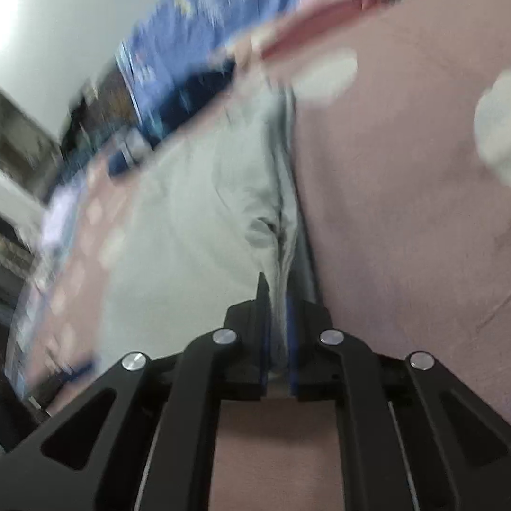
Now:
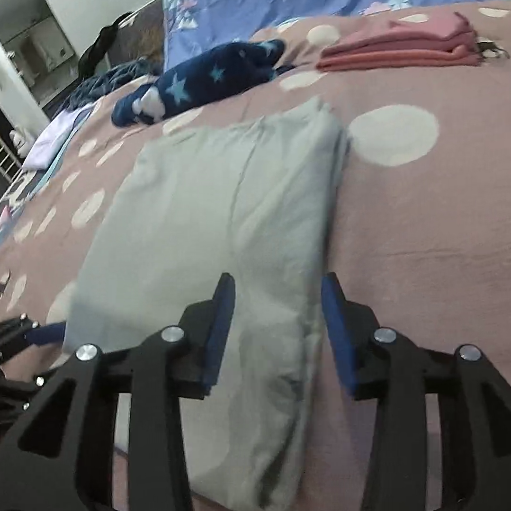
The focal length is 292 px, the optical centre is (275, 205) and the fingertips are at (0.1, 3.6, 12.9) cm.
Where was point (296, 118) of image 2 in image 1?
[253, 103]
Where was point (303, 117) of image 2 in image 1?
[258, 99]
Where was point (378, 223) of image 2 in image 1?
[327, 148]
